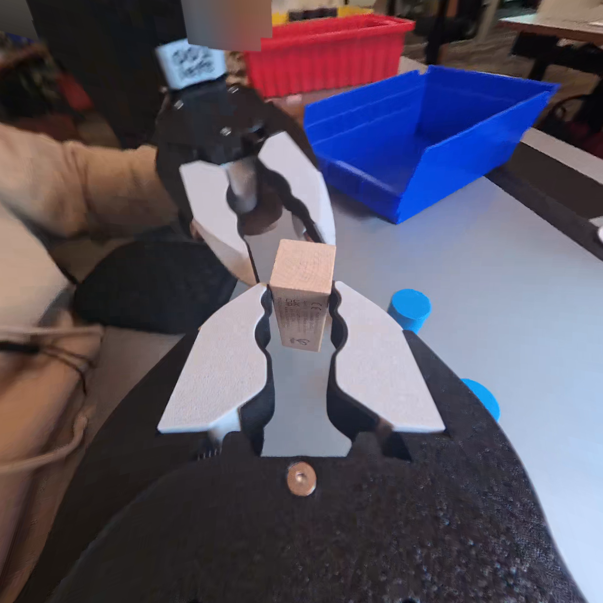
Would you say the point at 387,166 is behind the point at 24,220, depth-wise, from the camera's view?
Yes.
What's the distance to the blue bin at 457,156 from the camera position, in mm? Reply in plain English.
It's about 308 millimeters away.
Quick check: how far is the point at 267,328 from the blue bin at 457,156, in mm? Reply in plain English.
It comes to 343 millimeters.
Let me know the depth of the point at 152,97. Measure in mm. Reply in plain English.
Maybe 776 millimeters.
depth from camera for the point at 267,328
Measure in mm. Reply in plain English.
I'd say 104 millimeters.
Based on this photo, what's the distance between the point at 39,539 and the point at 24,220, in mm? Reply in plain English.
Looks like 313 millimeters.
